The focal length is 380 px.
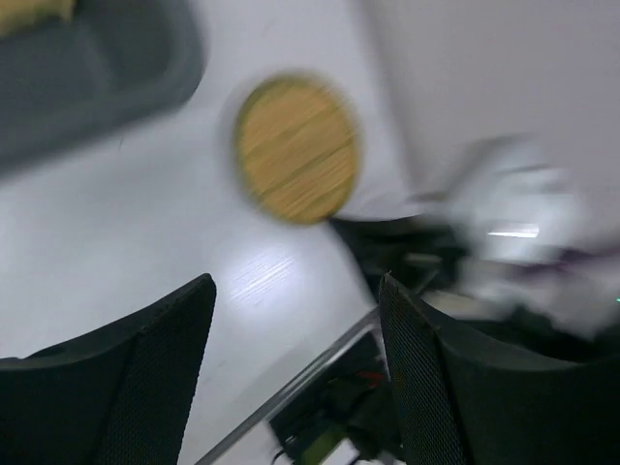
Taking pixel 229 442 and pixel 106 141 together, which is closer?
pixel 106 141

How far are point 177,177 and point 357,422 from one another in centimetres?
32.8

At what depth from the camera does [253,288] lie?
446 mm

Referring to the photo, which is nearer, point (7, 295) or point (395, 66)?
point (7, 295)

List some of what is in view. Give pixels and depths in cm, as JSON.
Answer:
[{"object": "bin", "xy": [87, 68], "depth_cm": 32.4}, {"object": "disc", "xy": [295, 148], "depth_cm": 45.0}]

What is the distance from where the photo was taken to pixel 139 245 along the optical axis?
370 mm

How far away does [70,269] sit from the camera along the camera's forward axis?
0.338m

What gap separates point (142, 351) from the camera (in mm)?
84

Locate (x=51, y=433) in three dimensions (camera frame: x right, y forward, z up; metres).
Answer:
(-0.041, 0.059, -0.031)

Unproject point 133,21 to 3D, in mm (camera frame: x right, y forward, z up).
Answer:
(-126, 268, 153)

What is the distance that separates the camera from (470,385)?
6.2 cm

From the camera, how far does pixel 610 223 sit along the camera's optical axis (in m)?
0.421

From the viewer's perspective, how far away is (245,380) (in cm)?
45.3

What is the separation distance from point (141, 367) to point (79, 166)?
0.315 m

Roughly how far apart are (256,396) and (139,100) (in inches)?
14.41

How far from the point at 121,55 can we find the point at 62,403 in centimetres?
32.6

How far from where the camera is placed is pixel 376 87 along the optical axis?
0.525 m

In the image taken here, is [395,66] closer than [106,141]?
No
